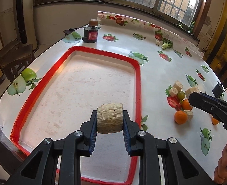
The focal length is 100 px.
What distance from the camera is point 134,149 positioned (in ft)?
0.224

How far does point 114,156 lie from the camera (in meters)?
0.151

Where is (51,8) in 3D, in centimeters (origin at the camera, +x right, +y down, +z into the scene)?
(-97.2, -132.0, 100.5)

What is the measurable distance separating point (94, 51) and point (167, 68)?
277mm

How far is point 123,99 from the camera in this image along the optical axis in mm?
228

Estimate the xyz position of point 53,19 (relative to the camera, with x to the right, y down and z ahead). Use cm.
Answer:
(-97.5, -117.3, 117.1)

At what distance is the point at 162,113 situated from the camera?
0.226 meters

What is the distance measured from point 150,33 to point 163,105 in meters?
0.537

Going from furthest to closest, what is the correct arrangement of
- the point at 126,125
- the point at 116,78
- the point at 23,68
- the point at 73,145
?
the point at 23,68 → the point at 116,78 → the point at 126,125 → the point at 73,145

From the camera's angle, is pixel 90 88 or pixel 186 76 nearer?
pixel 90 88

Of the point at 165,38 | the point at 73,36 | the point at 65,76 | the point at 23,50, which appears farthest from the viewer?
the point at 23,50

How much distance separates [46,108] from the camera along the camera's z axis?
17.3 centimetres

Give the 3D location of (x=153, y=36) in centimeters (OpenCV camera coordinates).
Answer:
(26.4, -35.6, 56.6)

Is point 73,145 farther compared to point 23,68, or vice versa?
point 23,68

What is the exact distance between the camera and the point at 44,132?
0.475 feet

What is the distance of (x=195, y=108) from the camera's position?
26.1 centimetres

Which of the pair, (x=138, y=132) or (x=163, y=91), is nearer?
(x=138, y=132)

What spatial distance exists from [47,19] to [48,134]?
1.909m

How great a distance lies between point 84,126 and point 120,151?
4.18 inches

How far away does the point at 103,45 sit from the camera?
372mm

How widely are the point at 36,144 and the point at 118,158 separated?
145 mm

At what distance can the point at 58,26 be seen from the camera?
4.190 ft

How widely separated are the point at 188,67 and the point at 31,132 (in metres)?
0.649
